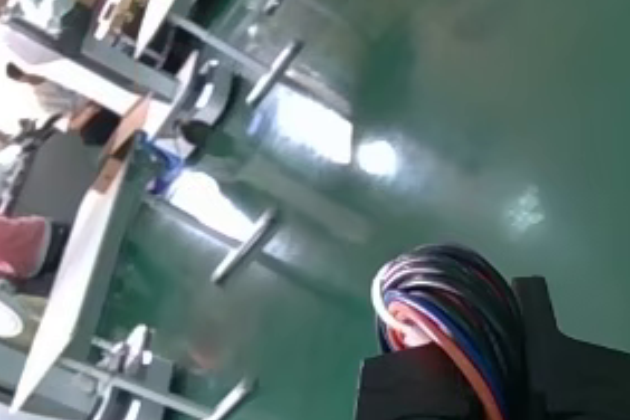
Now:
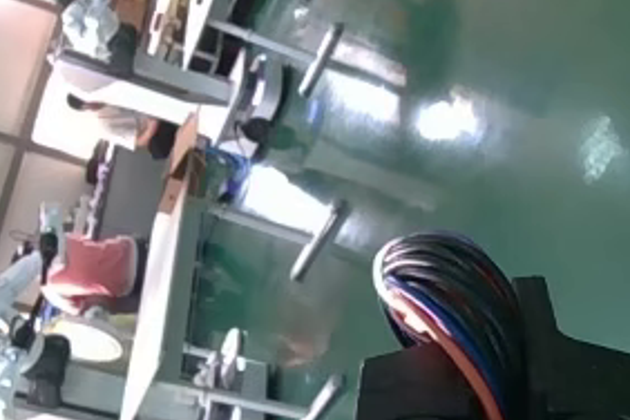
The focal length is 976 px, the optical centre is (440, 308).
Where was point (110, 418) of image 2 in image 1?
[2, 393]
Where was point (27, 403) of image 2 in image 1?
out of view
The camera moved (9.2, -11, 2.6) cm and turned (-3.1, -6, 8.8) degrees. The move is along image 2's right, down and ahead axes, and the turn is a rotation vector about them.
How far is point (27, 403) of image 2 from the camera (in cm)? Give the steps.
In image 1: out of view, so can't triangulate
Estimated depth ≈ 447.9 cm
